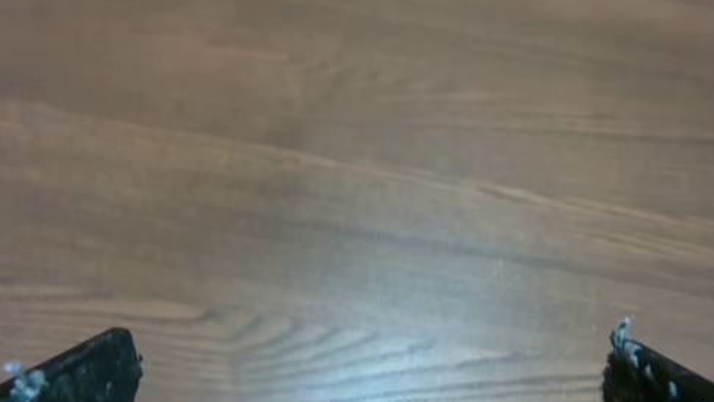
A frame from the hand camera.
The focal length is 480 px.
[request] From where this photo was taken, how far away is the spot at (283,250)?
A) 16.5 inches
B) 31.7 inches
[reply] A)
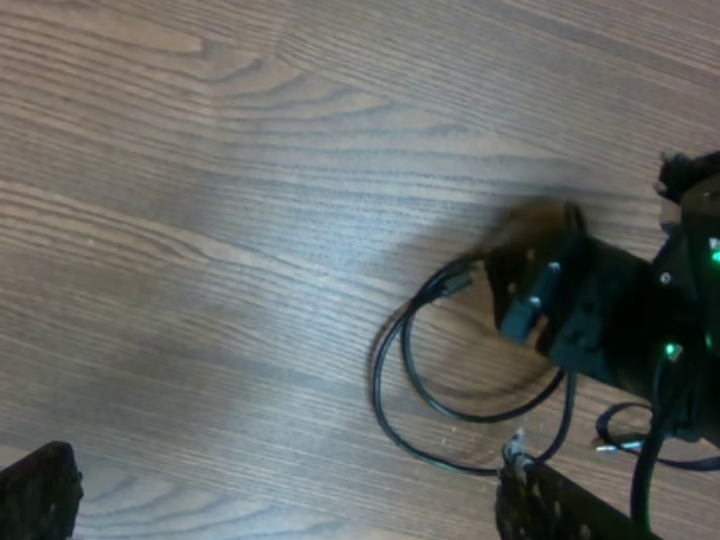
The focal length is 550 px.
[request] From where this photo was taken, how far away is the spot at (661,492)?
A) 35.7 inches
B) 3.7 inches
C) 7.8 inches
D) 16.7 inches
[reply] D)
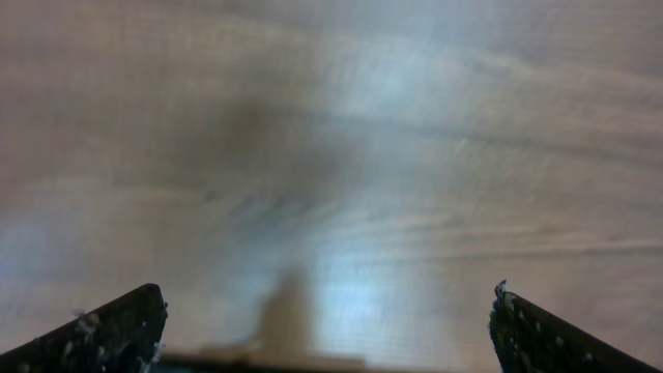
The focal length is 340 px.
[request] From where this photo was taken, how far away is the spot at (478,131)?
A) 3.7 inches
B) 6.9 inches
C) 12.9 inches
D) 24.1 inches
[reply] C)
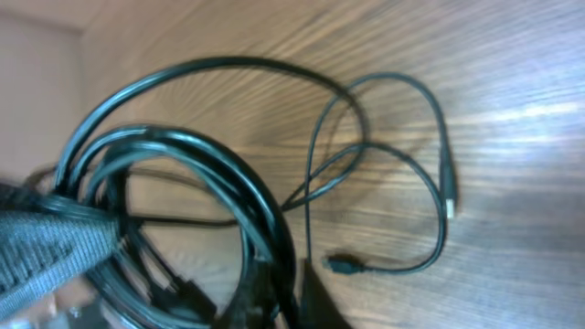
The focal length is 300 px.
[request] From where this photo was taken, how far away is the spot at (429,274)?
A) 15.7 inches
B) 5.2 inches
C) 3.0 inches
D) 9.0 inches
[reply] D)
